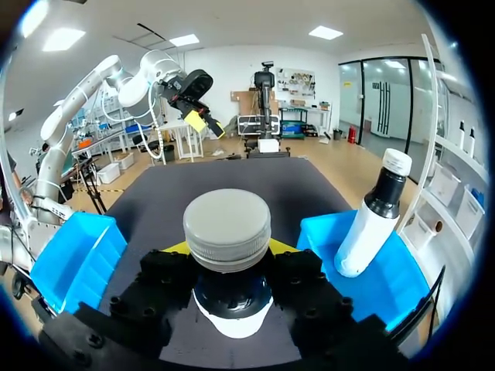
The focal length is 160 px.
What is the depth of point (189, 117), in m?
0.284
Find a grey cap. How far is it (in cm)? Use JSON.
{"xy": [227, 224], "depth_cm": 7.3}
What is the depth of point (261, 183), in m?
0.481
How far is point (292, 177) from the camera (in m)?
0.503
